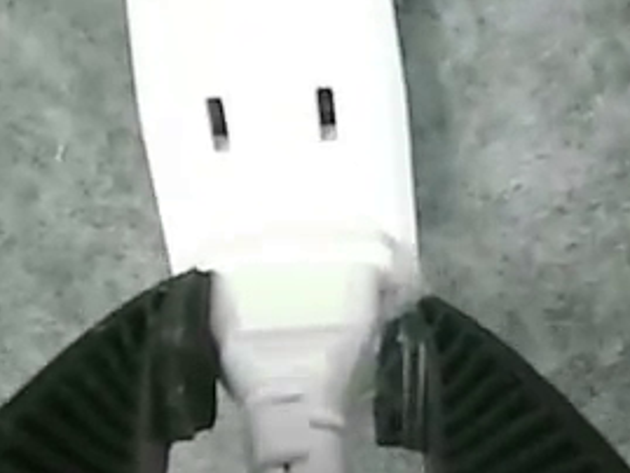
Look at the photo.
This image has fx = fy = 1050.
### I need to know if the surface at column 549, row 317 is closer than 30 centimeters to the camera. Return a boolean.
true

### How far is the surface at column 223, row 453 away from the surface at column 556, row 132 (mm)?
Just about 67 millimeters.

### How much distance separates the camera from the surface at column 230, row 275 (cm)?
12.0 centimeters, roughly.

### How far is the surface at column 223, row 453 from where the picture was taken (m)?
I'd say 0.153 meters.

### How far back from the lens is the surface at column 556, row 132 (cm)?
Estimated at 12.0 centimeters.

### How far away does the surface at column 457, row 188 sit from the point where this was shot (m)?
Roughly 0.126 meters from the viewpoint.

